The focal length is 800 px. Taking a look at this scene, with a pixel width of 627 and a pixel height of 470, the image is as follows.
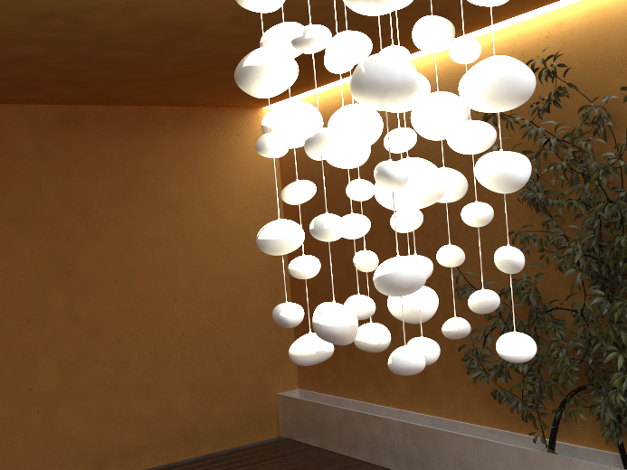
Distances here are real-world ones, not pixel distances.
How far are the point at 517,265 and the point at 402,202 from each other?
278 mm

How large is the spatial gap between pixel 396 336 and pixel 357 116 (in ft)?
13.9

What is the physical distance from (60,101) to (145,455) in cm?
293

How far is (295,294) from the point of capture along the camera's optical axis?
733 centimetres

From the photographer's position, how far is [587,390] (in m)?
4.81

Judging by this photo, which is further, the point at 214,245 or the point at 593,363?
the point at 214,245

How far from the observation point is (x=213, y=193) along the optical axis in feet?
22.9

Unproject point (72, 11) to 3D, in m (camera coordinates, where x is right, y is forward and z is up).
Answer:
(-1.18, 3.93, 1.09)

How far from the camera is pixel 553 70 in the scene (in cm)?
457

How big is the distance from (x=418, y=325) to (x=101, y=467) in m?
2.77

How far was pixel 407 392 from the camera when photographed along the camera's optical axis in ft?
20.1

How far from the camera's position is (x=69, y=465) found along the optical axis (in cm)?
613

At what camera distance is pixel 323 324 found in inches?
65.6

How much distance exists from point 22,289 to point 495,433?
3.62 metres

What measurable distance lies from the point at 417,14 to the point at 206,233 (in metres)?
3.01

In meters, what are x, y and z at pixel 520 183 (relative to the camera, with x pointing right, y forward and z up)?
(0.43, 1.71, 0.11)

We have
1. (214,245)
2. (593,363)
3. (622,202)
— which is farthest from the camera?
(214,245)

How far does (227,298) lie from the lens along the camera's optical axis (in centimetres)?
701

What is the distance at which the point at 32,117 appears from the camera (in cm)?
613

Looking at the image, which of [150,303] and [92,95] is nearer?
[92,95]

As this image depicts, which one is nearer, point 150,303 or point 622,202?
point 622,202

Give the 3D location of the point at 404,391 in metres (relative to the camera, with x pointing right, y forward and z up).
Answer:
(0.70, 6.16, -1.21)

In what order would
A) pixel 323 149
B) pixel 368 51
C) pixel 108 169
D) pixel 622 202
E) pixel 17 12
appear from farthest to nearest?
pixel 108 169
pixel 622 202
pixel 17 12
pixel 368 51
pixel 323 149
